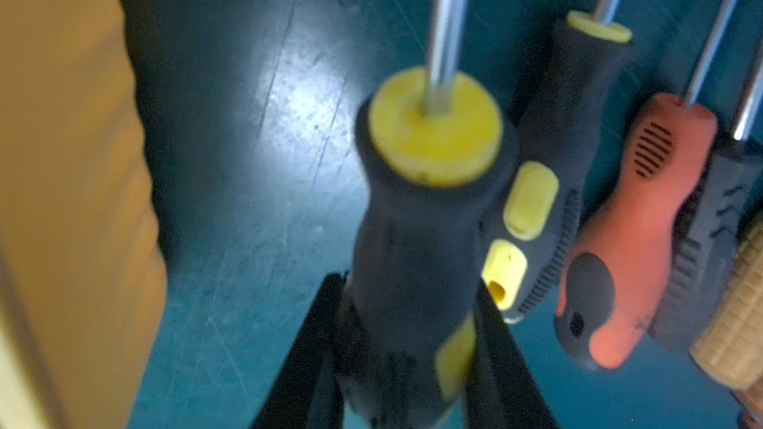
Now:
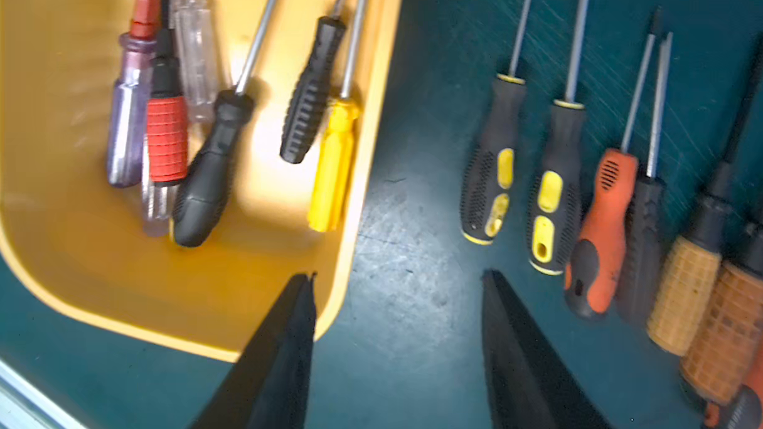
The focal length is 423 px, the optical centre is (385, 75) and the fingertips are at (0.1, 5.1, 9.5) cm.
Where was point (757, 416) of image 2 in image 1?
out of view
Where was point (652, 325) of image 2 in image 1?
[703, 347]
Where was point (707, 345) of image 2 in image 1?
out of view
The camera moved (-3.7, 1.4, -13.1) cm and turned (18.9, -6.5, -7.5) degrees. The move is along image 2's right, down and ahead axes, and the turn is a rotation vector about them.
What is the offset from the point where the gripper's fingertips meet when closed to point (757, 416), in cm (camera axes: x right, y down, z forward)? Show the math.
In image 1: out of view, so can't triangulate
Depth ≈ 20.9 cm
Right of the camera ≈ 18.5 cm
Down from the camera ≈ 15.8 cm
From the fingertips = (right, down, depth) - fingertips = (18.5, 15.8, 20.9) - (0.1, 5.1, 9.5) = (18.4, 10.7, 11.4) cm
Is that point where the fingertips would close? no
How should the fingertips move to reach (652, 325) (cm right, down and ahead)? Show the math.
In image 1: (703, 347)
Lens distortion: small
Corrected for the turn = (703, 347) rotated by (-18.9, 6.5, 7.5) degrees = (873, 748)
Disparity in y = 748 - 325 = 423 px
Pixels from centre = 748 - 75 = 673 px
Depth = (focal length × move down - pixels from centre × move ahead) / disparity = (423 × 1.4 - 673 × (-13.1)) / 423 = (592.2 - (-8816.3)) / 423 = 9408.5 / 423 = 22.2 cm
Right of the camera ≈ 14.1 cm
Down from the camera ≈ 12.3 cm
From the fingertips = (right, down, depth) - fingertips = (14.1, 12.3, 22.2) - (0.1, 5.1, 9.5) = (14.0, 7.2, 12.7) cm
Is that point where the fingertips would close? no
